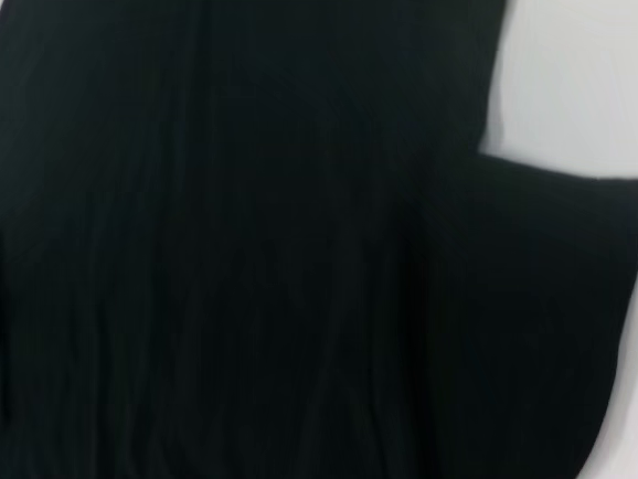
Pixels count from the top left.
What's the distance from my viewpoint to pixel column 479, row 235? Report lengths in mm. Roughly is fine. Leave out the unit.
296
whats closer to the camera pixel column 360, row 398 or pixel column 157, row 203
pixel column 360, row 398
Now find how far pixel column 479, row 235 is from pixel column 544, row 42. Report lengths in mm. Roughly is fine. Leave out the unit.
99
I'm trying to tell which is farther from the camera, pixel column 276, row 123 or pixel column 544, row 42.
pixel column 276, row 123
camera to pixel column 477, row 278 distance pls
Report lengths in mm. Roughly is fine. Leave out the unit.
290
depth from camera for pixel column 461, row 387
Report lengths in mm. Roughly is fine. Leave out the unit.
278
